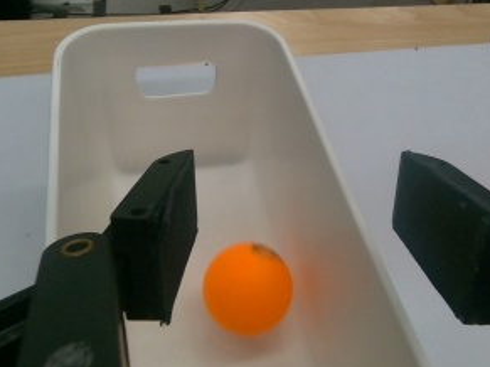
For this image, determine the depth of the orange ball. Answer in inches. Number only.

6.3

Looking at the picture, what's the actual width of the orange ball, in inches? Number only.

1.6

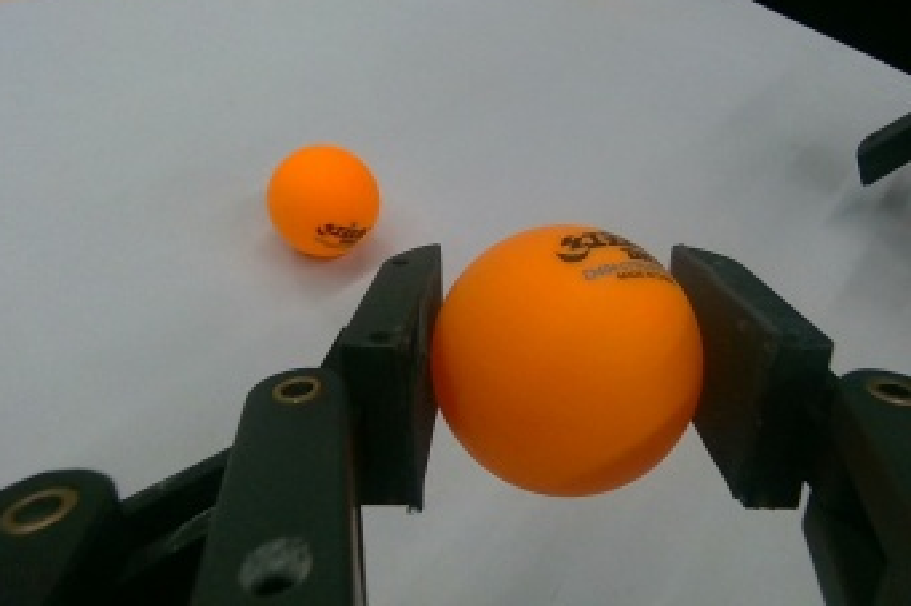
For this image, determine the depth of the orange ball. Answer in inches. Number only.

3.1

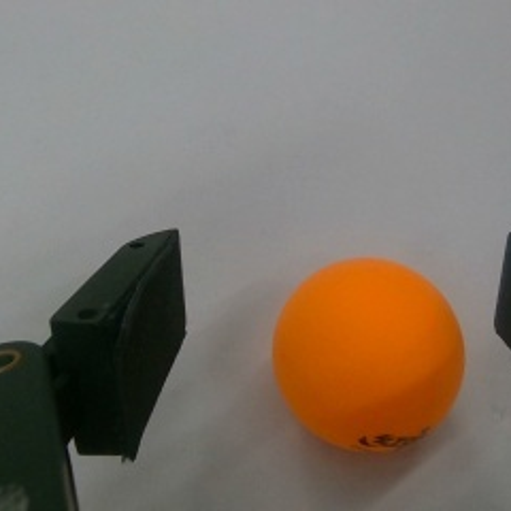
For this image, determine the depth of the orange ball. Answer in inches. Number only.

3.3

